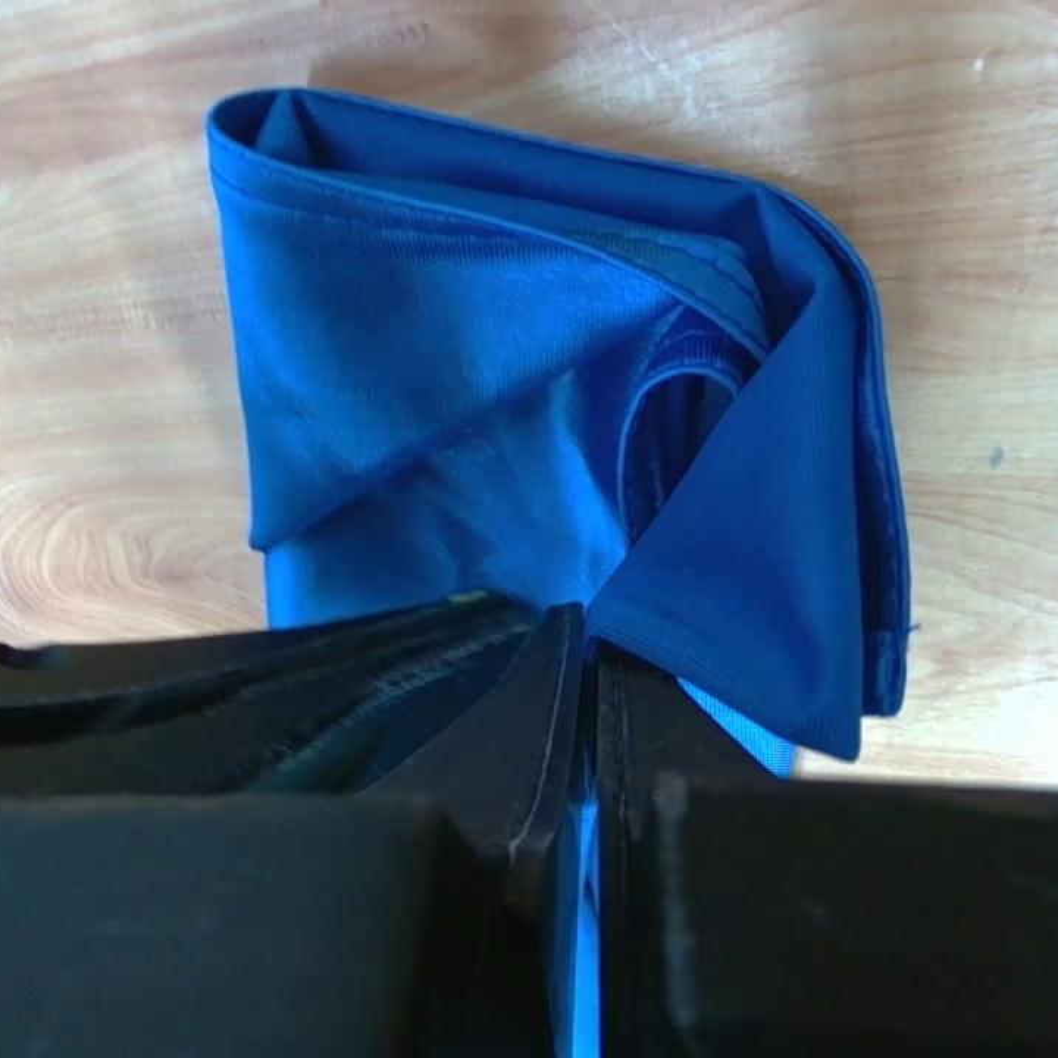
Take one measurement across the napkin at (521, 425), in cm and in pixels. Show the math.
Actual size ≈ 11.1 cm
Edge pixels: (237, 365), (904, 506)
Size in pixels = √((904 − 237)² + (506 − 365)²) = 682 px
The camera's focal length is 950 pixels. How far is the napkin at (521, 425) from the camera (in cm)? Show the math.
Distance from the camera = focal length × actual size ÷ size in pixels = 950 × 11.1 ÷ 682 = 15.5 cm
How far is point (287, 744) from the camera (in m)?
0.12
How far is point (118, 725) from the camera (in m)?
0.12
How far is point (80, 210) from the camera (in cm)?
16.5
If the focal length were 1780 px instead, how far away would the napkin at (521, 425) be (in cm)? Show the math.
Distance from the camera = focal length × actual size ÷ size in pixels = 1780 × 11.1 ÷ 682 = 29.0 cm
